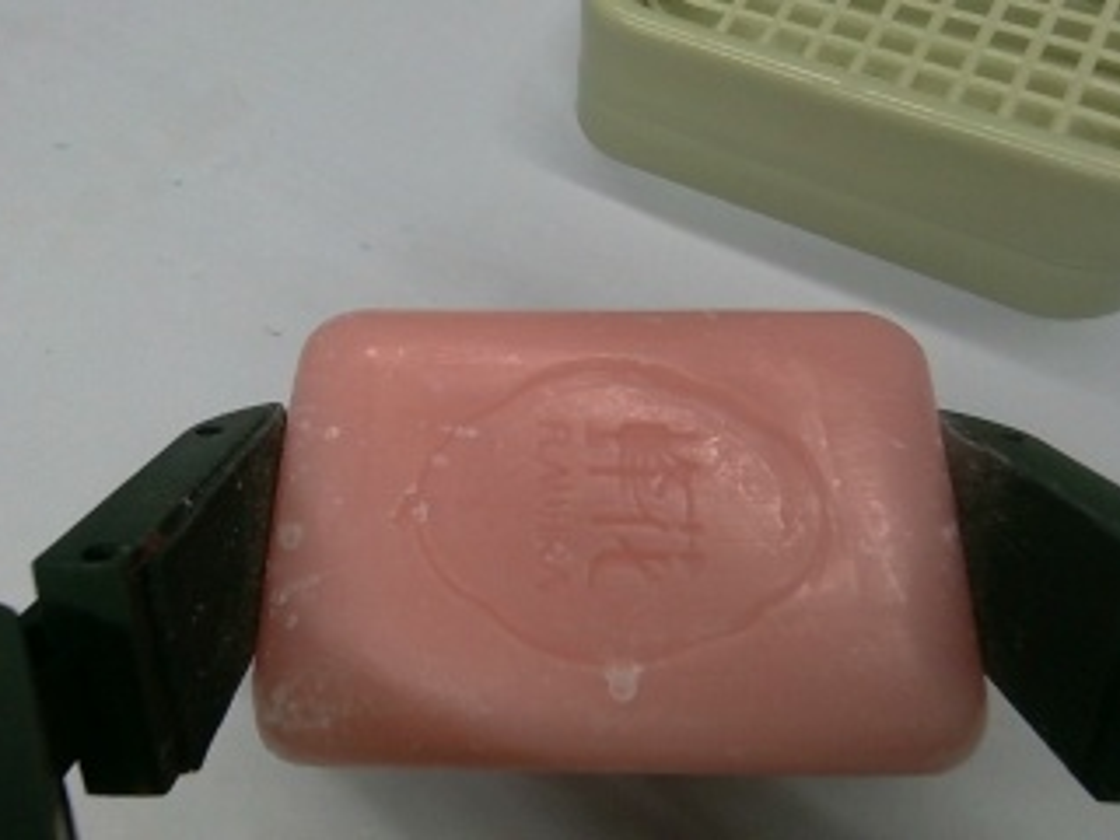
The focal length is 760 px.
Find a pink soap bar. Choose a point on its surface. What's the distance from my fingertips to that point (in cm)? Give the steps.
Where the fingertips would meet: pixel (594, 464), depth ~ 11.2 cm
Pink soap bar: pixel (614, 565), depth ~ 7.9 cm
Ahead = object depth - fingertip depth = 7.9 - 11.2 = -3.3 cm
Right of the fingertips ~ -0.1 cm
Down from the fingertips ~ 0.9 cm
Total distance = sqrt(ahead**2 + right**2 + down**2) = sqrt((-3.3)**2 + (-0.1)**2 + 0.9**2) = 3.4 cm
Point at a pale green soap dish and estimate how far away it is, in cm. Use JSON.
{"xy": [1013, 141], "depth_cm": 12.1}
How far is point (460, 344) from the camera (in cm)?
8.9
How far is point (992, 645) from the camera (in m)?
0.08
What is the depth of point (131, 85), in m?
0.20
